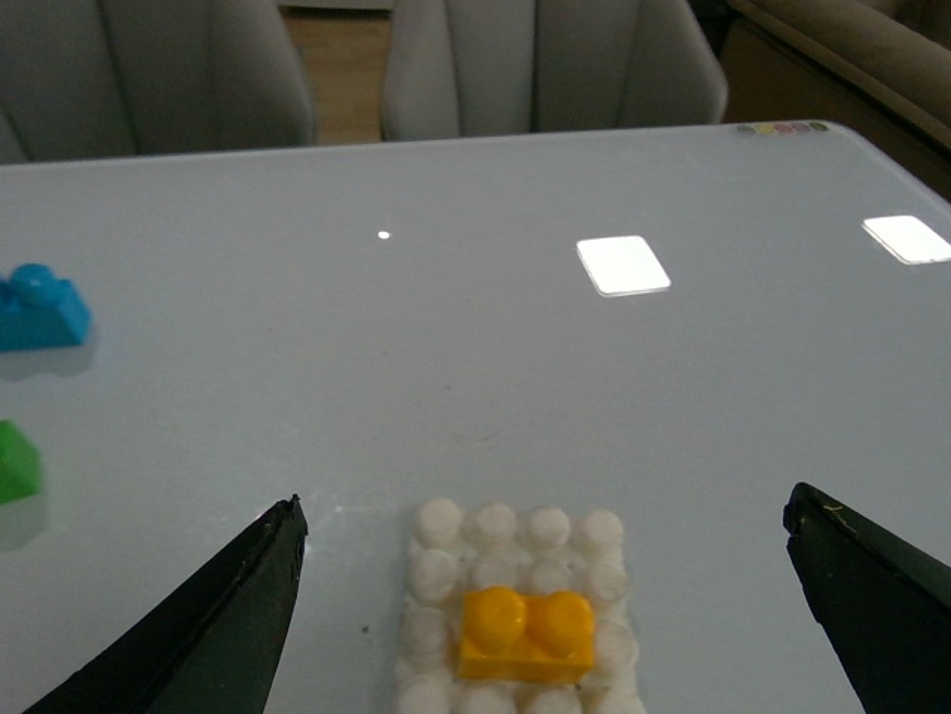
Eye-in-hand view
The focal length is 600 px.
In a Ken Burns effect going from the yellow block @ (523,638) to the green brick @ (18,454), does the view drift right or left? left
If the image were flipped left-to-right, on which side of the yellow block @ (523,638) would the green brick @ (18,454) be, left or right? right
